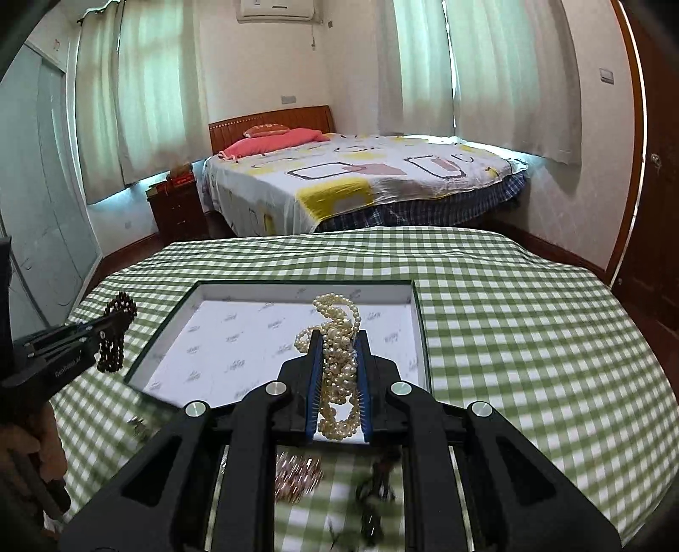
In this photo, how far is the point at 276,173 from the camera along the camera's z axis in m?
0.88

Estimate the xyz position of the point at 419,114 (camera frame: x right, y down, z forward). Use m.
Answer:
(0.589, -1.188, 1.625)

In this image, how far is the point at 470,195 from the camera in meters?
0.98

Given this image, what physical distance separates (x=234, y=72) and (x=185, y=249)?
2419mm

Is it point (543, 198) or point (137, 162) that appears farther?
point (137, 162)

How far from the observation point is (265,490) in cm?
4.2

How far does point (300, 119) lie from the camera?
2.46m

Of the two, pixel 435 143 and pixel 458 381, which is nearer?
pixel 458 381

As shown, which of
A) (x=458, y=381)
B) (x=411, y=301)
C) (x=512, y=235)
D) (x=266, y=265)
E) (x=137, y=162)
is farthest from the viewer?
(x=137, y=162)

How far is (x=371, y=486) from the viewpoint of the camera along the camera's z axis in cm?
15.5

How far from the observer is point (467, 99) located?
4.191ft

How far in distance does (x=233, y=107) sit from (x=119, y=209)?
151.6 cm

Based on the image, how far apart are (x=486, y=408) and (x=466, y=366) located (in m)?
0.22

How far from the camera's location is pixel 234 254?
52.6cm

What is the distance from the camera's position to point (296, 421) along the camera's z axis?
0.07 metres

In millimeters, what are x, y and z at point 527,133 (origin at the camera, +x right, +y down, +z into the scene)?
(1094, -818, 1065)

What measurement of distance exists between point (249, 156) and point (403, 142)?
1.17 m

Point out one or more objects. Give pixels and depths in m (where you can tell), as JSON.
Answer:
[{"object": "cloth", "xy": [530, 339], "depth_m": 0.261}, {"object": "pearl necklace", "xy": [337, 369]}]
